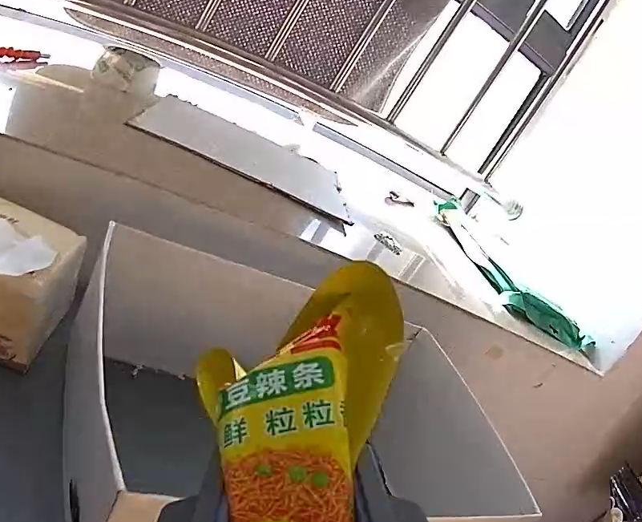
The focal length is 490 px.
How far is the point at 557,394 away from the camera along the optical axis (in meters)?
0.703

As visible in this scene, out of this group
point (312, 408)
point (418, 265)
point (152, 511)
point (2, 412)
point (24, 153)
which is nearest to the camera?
point (312, 408)

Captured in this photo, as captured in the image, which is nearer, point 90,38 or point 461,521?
point 461,521

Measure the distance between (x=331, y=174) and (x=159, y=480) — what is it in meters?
0.524

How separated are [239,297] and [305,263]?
0.118m

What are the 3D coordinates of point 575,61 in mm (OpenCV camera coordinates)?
(593, -485, 977)

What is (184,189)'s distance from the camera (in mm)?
426

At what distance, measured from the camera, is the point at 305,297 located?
384mm

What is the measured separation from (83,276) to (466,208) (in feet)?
3.131

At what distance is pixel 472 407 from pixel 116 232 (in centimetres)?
30.1

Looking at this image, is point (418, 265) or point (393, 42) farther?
point (393, 42)

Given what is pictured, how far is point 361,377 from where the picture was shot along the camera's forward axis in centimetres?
11.7

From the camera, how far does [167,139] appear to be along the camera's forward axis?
1.651 feet

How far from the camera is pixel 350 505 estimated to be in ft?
0.291

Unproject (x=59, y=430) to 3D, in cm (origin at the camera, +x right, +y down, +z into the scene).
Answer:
(-17.6, 11.0, 28.4)

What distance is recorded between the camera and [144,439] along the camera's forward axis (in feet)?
1.043

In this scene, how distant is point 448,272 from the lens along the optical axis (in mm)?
648
